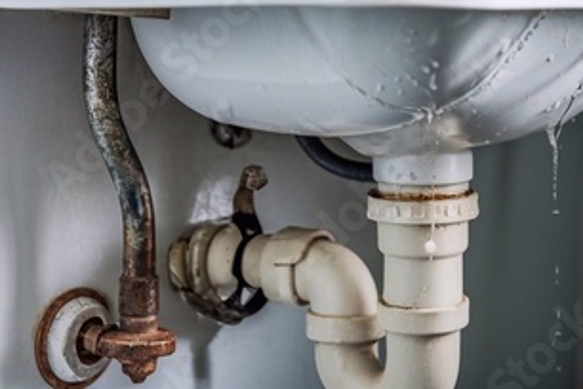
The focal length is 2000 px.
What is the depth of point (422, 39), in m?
1.00
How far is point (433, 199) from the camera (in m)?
1.16
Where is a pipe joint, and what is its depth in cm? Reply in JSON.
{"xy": [423, 208], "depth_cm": 115.6}
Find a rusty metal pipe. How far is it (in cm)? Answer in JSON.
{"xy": [134, 210], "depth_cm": 117.7}
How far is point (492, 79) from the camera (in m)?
1.04
